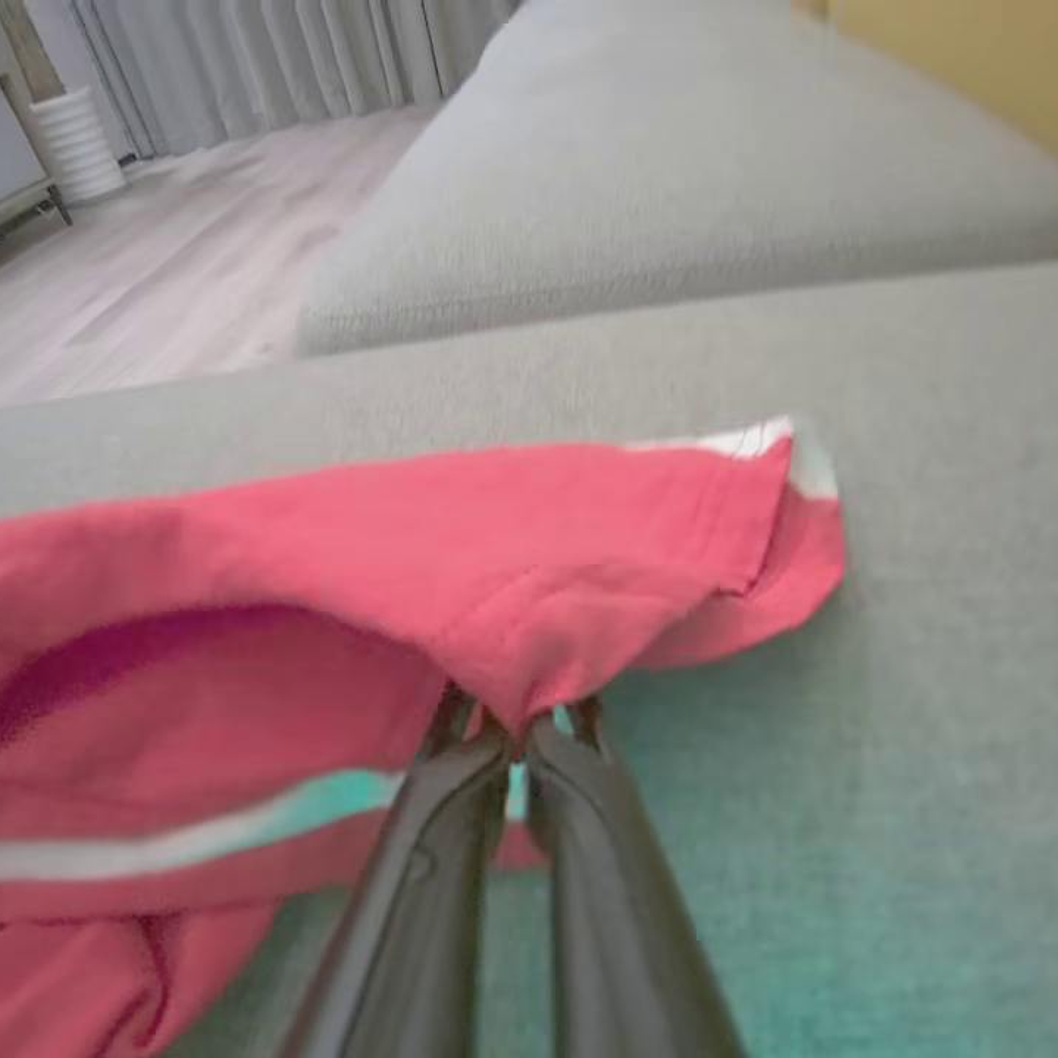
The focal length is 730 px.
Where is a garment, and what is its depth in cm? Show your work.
Pixel: (9, 783)
Edges: (161, 498), (234, 970)
Apparent size = sqrt((234 - 161)**2 + (970 - 498)**2) = 478 px
True size ~ 9.1 cm
Depth = focal length * true size / apparent size = 730 * 9.1 / 478 = 13.9 cm
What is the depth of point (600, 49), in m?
0.912
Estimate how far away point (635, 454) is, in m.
0.180
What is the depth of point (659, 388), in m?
0.250
